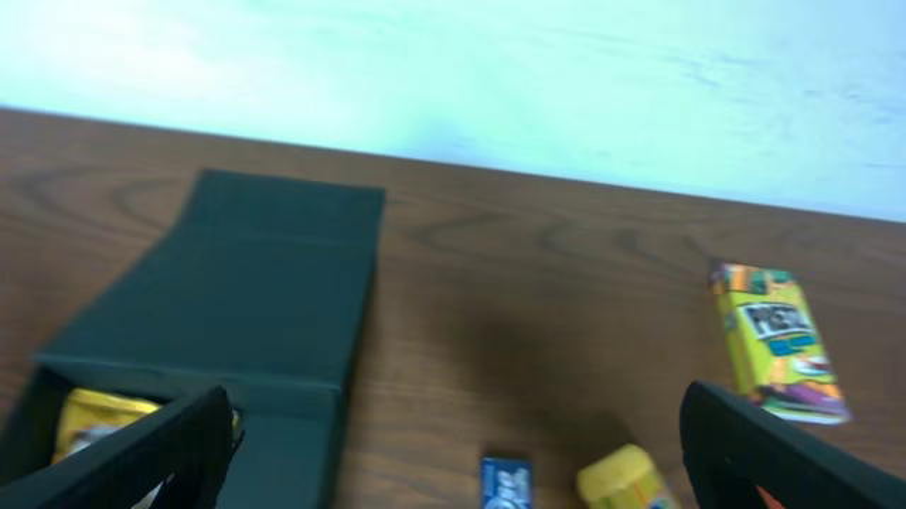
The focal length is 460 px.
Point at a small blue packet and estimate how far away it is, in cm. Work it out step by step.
Pixel: (507, 482)
Edges: (480, 482), (531, 482)
Size in the image = 531 - 480 = 51 px
Real size: about 3.8 cm
Depth = focal length * real size / size in the image = 460 * 3.8 / 51 = 34.3 cm
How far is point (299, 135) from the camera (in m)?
0.548
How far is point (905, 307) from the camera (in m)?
0.500
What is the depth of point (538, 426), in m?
0.386
